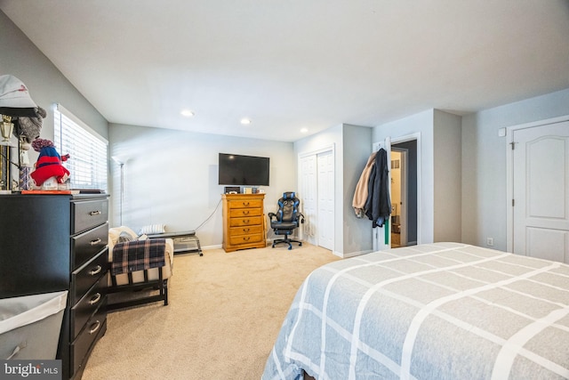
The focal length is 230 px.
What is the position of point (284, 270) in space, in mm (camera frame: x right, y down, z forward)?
(-6, 1141, 3242)

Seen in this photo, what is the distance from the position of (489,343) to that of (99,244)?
214 centimetres

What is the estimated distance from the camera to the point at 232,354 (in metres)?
1.59

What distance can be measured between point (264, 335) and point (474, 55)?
2.86m

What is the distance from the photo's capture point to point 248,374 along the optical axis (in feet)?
4.65

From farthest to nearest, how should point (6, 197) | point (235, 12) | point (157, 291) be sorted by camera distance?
point (157, 291), point (235, 12), point (6, 197)

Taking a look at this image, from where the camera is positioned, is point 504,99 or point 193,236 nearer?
point 504,99

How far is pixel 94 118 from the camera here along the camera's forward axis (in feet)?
10.2

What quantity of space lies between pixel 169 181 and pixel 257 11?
3532mm

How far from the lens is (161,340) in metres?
1.74

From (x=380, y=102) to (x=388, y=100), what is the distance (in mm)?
108

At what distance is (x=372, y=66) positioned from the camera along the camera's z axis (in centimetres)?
205

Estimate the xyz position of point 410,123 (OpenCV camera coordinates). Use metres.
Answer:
(1.93, -1.02, 3.49)

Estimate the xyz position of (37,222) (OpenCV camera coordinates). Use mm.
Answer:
(-1240, 165, 1143)

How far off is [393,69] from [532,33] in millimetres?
904

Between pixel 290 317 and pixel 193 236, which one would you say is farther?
pixel 193 236

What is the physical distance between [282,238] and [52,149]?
4234mm

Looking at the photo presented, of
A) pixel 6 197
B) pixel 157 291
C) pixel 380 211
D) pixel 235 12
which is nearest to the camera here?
pixel 6 197

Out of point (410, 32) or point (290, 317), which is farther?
point (410, 32)

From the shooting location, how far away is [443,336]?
28.2 inches

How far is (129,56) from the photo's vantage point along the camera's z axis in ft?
6.15

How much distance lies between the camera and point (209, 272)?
314 cm

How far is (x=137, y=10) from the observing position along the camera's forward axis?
139cm
